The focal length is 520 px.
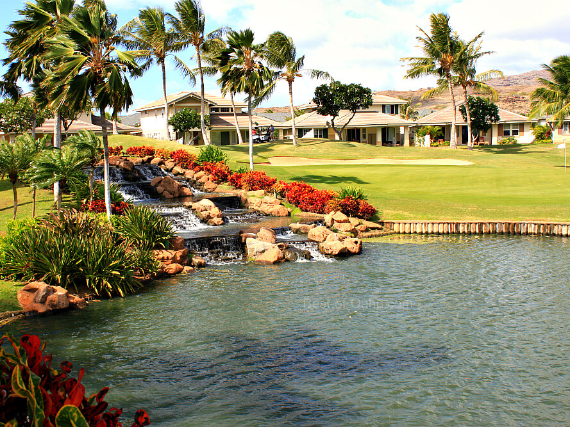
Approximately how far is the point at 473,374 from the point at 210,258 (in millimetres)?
11767

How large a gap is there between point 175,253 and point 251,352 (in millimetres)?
8280

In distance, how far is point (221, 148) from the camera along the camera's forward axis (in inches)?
2045

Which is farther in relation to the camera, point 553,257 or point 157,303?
point 553,257

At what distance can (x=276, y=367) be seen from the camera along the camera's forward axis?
10141 millimetres

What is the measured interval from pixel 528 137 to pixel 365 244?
221 feet

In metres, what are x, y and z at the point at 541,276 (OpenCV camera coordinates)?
(7.91, 1.96, 16.02)

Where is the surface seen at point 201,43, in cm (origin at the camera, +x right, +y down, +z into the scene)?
(-876, -1779, 5412)

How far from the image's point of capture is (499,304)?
13.6 meters

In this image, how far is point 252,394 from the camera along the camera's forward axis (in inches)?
358

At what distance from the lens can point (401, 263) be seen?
59.8 feet

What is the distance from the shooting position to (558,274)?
16209 millimetres

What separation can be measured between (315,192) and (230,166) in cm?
1216

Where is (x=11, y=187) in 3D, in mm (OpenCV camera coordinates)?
(-15254, -1432, 28975)

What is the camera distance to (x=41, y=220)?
674 inches

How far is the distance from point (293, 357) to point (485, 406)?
373 cm

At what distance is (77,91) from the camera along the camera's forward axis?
18.2m

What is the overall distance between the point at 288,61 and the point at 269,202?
36460mm

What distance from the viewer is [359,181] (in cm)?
3516

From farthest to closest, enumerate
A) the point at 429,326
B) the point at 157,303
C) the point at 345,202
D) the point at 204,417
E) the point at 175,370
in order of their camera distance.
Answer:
the point at 345,202, the point at 157,303, the point at 429,326, the point at 175,370, the point at 204,417

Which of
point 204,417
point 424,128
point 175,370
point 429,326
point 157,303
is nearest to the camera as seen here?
point 204,417

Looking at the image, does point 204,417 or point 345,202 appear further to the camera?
point 345,202

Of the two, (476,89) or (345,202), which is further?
(476,89)
